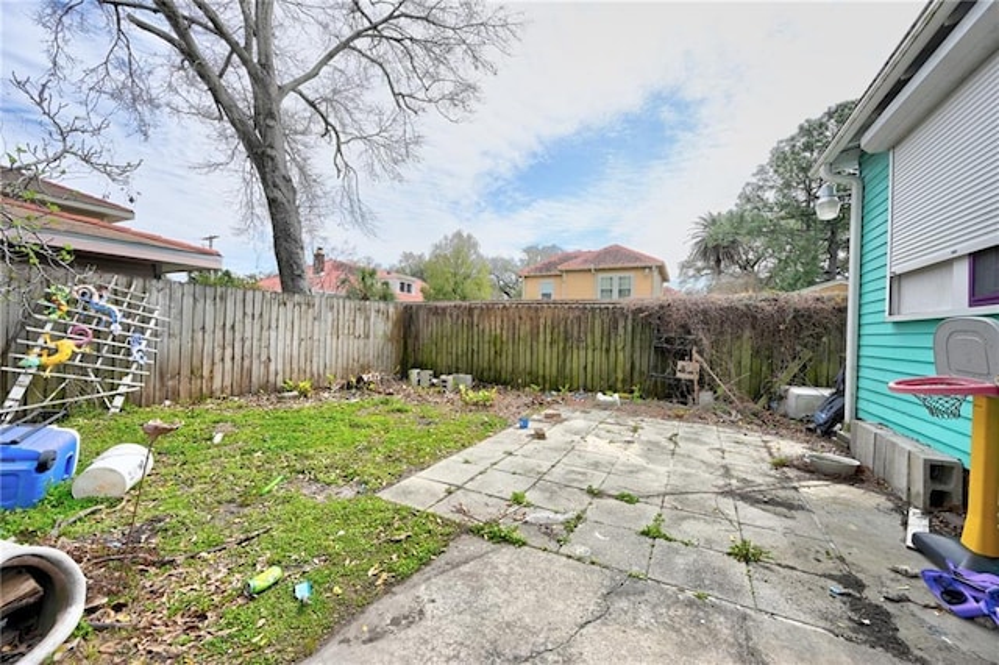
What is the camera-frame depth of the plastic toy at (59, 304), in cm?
381.6
